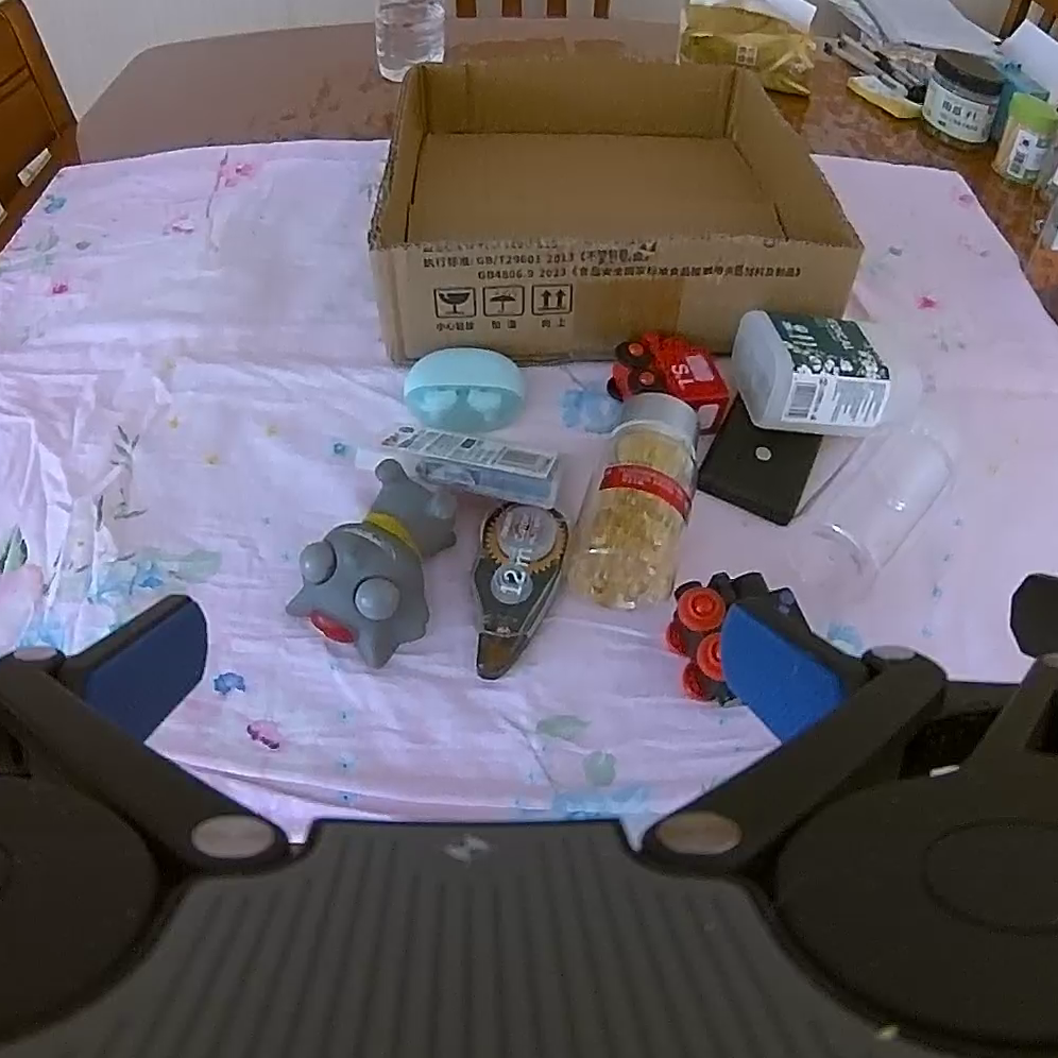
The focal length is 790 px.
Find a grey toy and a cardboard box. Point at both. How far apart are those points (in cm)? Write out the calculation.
Grey toy: at (365, 592), depth ≈ 29.5 cm
Cardboard box: at (566, 208), depth ≈ 50.1 cm
Difference in the image plane ≈ 22.7 cm
Depth difference = 50.1 - 29.5 = 20.6 cm
Total distance = sqrt(difference in the image plane^2 + depth difference^2) = sqrt(22.7^2 + 20.6^2) = 30.7 cm
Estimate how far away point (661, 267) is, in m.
0.375
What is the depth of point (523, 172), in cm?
53.4
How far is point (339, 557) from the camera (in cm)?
30.1
